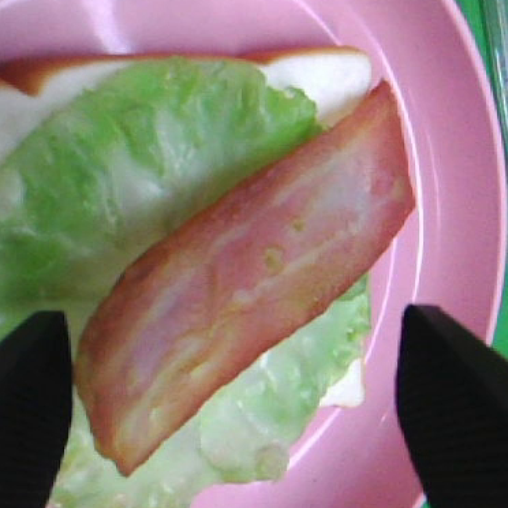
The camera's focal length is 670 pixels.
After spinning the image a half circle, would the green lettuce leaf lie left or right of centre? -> Right
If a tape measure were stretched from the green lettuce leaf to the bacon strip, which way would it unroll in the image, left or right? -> Right
